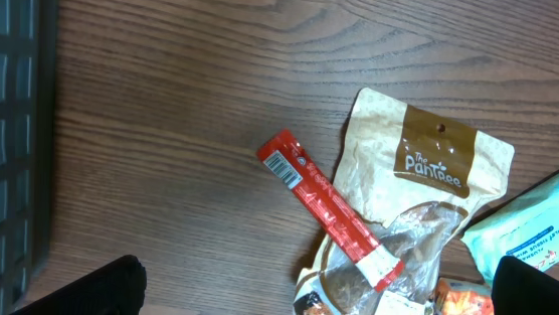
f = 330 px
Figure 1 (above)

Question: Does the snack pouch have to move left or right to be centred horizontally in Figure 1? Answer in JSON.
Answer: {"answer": "left"}

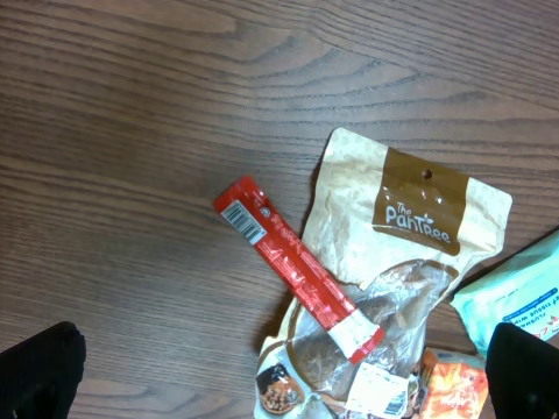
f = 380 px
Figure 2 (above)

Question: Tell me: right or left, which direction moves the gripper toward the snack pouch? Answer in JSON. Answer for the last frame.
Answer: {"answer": "right"}

